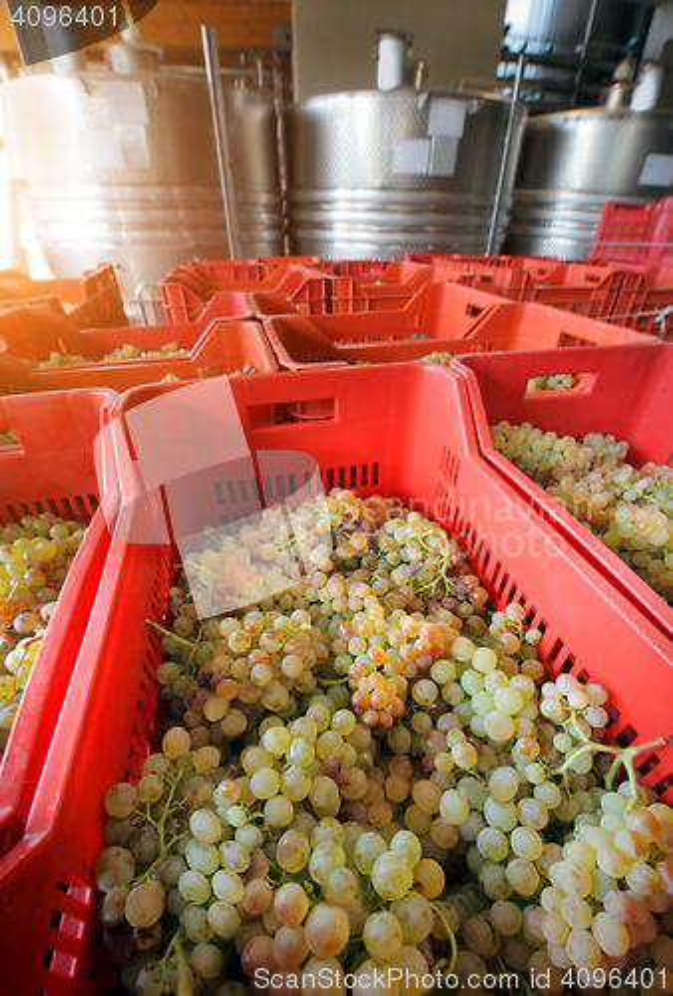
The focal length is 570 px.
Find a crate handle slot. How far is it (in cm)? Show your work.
Location: (552, 391)
Edge pixels: (526, 391), (594, 379)
Apparent size = sqrt((594 - 526)^2 + (391 - 379)^2) = 69 px
True size: about 7.6 cm
Distance = focal length * true size / apparent size = 570 * 7.6 / 69 = 62.8 cm
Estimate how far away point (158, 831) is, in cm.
33.5
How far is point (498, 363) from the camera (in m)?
0.58
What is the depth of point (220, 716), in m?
0.38
